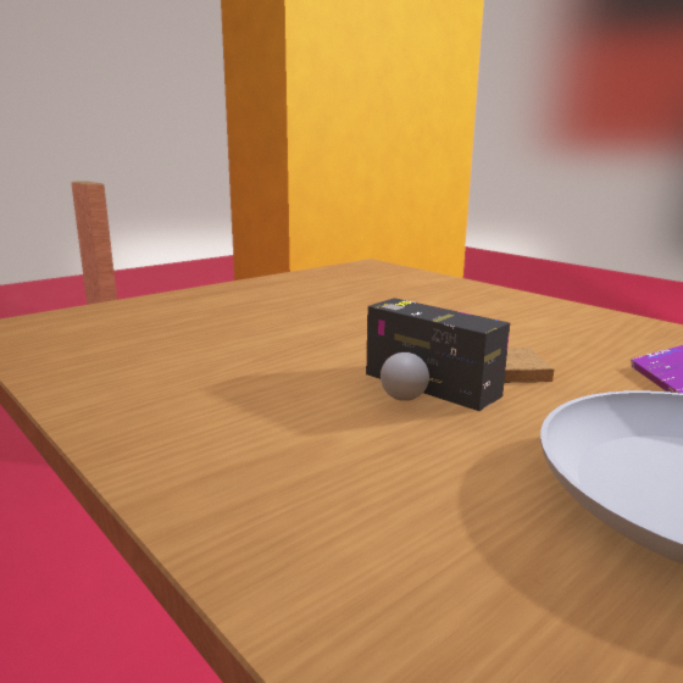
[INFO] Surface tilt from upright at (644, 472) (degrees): 90°
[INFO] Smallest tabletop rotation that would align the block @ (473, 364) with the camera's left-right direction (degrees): 41°
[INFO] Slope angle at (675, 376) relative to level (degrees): 16°
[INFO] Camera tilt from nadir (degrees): 71°
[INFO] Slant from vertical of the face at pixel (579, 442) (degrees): 56°
